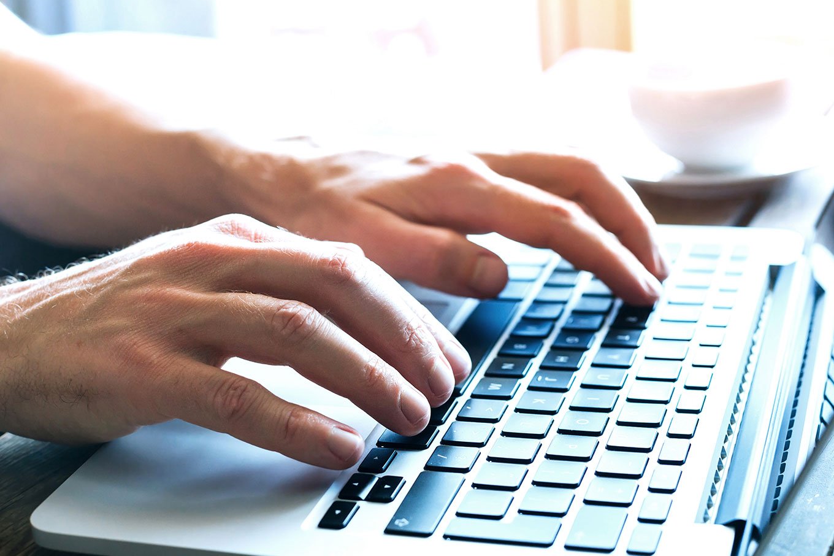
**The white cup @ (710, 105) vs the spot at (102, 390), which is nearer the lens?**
The spot at (102, 390) is the nearer one.

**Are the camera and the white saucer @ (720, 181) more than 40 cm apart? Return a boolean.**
True

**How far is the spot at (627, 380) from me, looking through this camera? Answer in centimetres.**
I'd say 56.9 cm.

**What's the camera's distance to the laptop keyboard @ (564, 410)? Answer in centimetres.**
Somewhere near 54.9 cm.

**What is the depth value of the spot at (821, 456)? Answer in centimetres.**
Somewhere near 51.3 cm.

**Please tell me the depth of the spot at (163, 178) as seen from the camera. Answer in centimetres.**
Close to 74.3 cm.

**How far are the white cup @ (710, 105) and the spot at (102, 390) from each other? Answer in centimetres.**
~38.7 cm

